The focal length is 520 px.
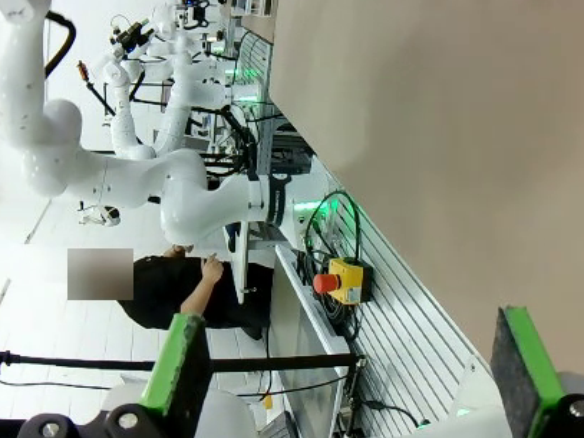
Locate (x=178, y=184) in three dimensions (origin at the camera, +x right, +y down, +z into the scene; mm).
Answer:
(-248, -73, 1119)

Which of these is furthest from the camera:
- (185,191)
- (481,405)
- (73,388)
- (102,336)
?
(102,336)

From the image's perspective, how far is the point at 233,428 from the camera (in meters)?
0.520

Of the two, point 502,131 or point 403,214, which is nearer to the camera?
point 502,131

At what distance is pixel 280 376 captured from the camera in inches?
56.19

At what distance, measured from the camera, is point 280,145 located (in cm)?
259.8

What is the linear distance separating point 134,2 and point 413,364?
411.5 centimetres

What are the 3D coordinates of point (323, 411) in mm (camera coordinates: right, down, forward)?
(65, 436, 1125)

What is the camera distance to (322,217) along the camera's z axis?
1.193 meters

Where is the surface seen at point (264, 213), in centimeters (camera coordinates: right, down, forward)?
(-6.3, -1.3, 118.8)

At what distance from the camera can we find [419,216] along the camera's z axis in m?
0.513

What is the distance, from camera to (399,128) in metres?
0.564

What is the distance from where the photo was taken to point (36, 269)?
3.723 metres

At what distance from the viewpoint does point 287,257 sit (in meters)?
1.429

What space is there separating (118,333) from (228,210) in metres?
2.408

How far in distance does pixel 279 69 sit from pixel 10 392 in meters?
2.585

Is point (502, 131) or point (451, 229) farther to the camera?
point (451, 229)

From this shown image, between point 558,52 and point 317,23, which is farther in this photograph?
point 317,23

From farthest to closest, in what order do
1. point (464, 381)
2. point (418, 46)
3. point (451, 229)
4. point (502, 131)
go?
point (464, 381) > point (418, 46) > point (451, 229) > point (502, 131)

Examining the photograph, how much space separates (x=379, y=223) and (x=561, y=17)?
1.148 feet

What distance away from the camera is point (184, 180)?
3.682 feet

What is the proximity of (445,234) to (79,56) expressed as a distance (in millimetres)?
4358

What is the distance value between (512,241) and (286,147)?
7.616ft
